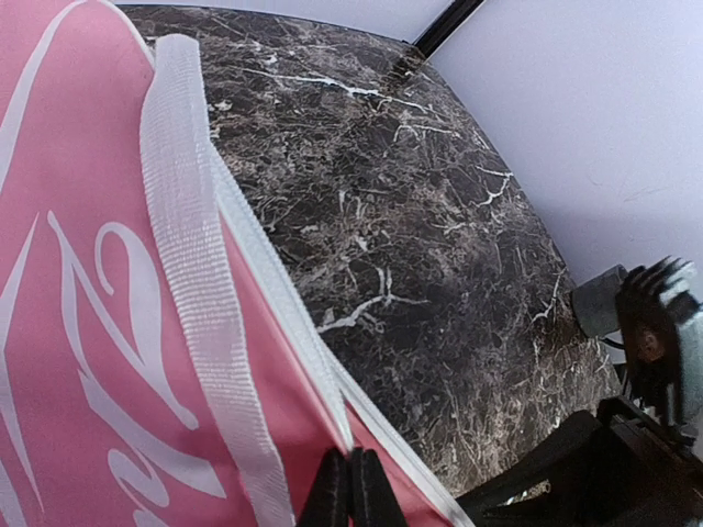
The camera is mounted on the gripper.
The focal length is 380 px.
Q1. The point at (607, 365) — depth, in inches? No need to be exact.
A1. Its depth is about 19 inches.

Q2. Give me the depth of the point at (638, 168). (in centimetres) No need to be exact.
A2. Looks like 46 centimetres.

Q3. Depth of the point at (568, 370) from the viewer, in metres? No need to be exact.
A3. 0.40 metres from the camera.

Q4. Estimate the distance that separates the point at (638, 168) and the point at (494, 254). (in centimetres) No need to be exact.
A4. Roughly 34 centimetres in a straight line.

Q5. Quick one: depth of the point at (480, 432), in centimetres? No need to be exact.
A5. 28 centimetres, roughly.

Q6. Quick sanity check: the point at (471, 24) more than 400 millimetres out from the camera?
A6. Yes

